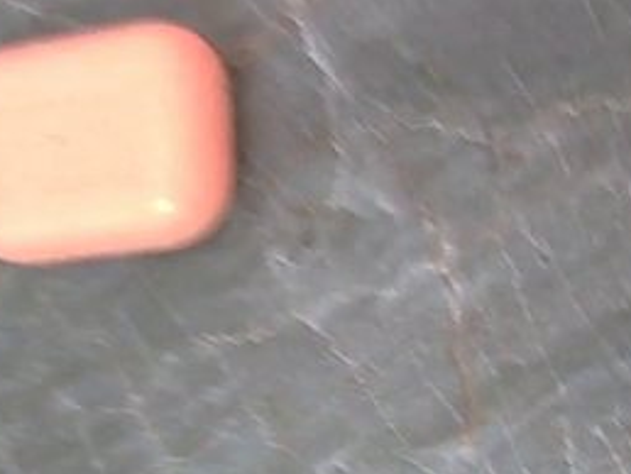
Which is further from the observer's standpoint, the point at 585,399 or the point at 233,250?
the point at 233,250

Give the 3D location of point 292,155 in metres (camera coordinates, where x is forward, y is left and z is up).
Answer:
(0.196, 0.004, 0.017)

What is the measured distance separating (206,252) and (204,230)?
1.1 cm

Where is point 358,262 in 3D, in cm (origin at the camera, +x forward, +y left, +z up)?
(18.9, -0.9, -0.5)

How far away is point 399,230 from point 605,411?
0.170 ft

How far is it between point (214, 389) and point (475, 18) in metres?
0.092

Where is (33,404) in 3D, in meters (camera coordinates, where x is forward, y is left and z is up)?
(0.218, 0.061, -0.036)

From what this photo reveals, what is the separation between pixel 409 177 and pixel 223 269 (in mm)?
44

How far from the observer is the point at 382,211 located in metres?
0.187

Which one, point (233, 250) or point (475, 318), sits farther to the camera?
point (233, 250)

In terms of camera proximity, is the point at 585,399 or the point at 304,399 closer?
the point at 585,399

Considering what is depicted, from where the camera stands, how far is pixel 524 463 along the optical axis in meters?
0.175

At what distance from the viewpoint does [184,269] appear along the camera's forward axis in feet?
0.670

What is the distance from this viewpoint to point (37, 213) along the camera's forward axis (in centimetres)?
19.6

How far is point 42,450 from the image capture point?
216 millimetres

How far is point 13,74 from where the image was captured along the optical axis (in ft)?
0.650

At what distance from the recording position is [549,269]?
174mm

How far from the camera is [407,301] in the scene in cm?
18.5

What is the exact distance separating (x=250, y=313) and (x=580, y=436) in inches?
2.76

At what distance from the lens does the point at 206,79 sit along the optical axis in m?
0.188

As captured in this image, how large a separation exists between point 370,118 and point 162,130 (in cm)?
4.0
